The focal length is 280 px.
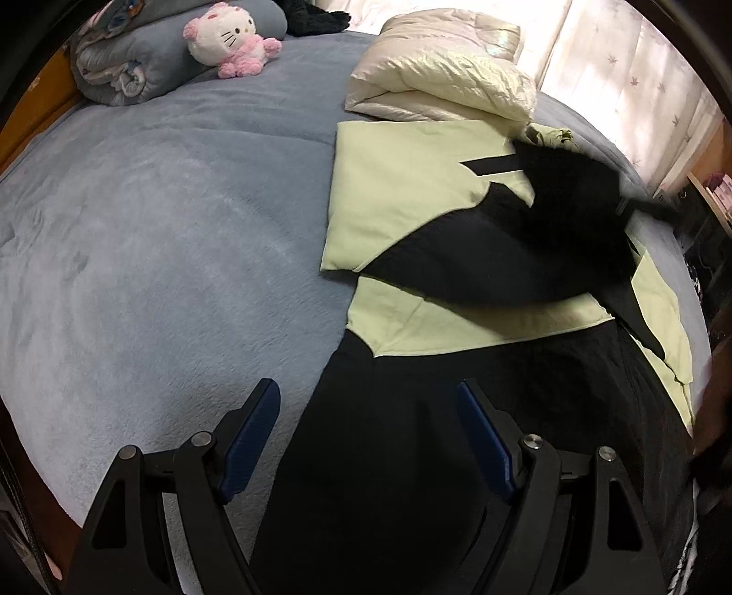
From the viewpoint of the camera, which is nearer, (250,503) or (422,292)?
(250,503)

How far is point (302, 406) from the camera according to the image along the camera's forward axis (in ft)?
0.472

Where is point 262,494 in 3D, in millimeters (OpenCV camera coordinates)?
(-53, 96, 118)

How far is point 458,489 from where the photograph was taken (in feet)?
0.411

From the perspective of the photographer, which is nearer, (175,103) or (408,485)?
(408,485)

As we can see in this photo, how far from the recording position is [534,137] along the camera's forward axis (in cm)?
33.7

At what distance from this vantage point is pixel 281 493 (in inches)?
4.62

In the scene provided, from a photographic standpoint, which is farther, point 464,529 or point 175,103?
point 175,103

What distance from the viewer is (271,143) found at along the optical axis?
0.847 ft

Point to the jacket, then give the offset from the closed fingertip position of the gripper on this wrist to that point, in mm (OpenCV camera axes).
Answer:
[411, 192], offset (38, -128, 78)

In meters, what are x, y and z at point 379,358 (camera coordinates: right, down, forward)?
(0.009, 0.027, 0.160)

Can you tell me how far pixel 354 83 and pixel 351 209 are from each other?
0.854 feet

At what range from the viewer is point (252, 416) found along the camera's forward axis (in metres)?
0.085

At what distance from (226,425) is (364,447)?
0.078m

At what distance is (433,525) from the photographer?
4.49 inches

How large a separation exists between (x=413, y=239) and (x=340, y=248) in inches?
1.93

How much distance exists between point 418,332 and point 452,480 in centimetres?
9.1

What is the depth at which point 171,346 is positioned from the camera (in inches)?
5.62
